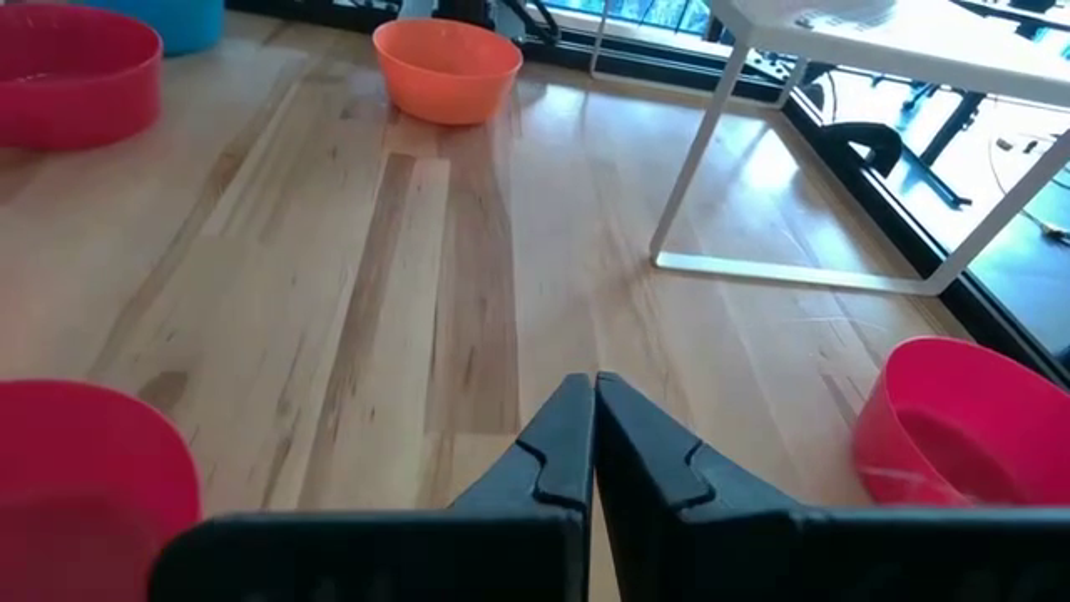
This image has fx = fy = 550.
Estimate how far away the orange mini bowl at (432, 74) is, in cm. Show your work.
Real span ~ 10.0 cm
Edges: (379, 55), (510, 88)
Apparent span = sqrt((510 - 379)**2 + (88 - 55)**2) = 135 px
Depth = focal length * real span / apparent span = 550 * 10.0 / 135 = 40.7 cm
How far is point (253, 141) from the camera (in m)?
0.370
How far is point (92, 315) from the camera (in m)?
0.247
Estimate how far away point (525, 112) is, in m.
0.481
